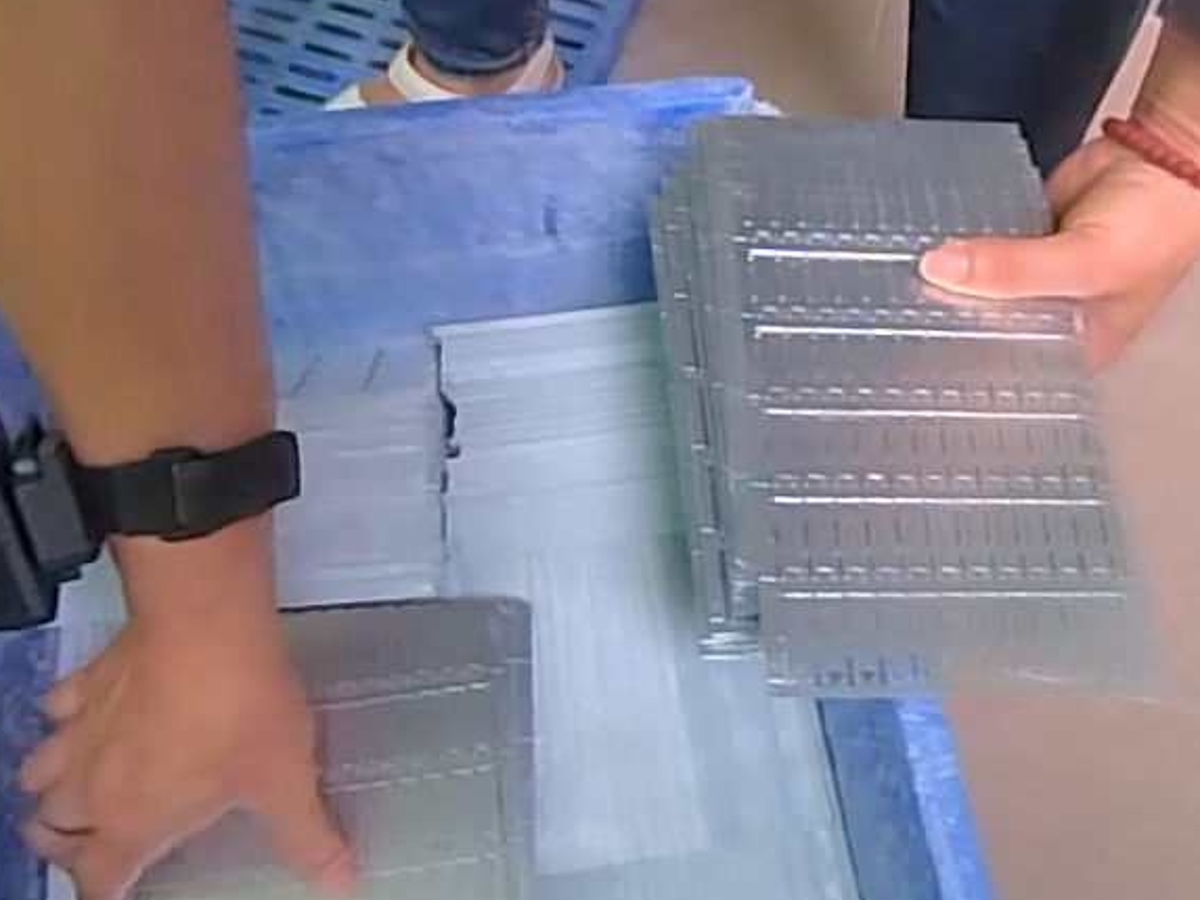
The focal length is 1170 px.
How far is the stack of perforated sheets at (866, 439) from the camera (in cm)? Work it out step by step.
Opposite edges: (895, 120), (895, 695)
Actual span ≈ 20.5 cm
Span in the image = 695 - 120 = 575 px
Distance from the camera = focal length * actual span / span in the image = 1170 * 20.5 / 575 = 41.7 cm
